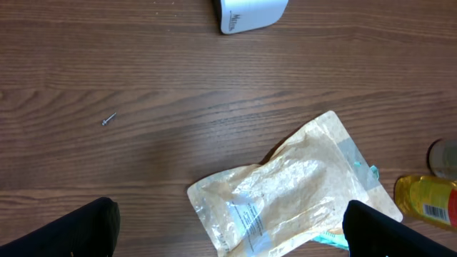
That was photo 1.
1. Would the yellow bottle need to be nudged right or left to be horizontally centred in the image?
Left
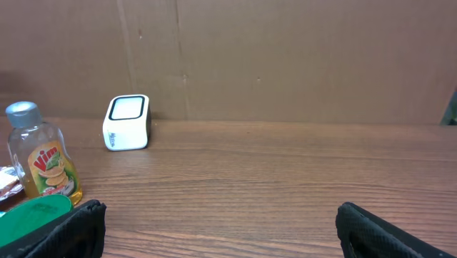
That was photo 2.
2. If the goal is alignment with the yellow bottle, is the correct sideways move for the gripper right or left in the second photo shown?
Left
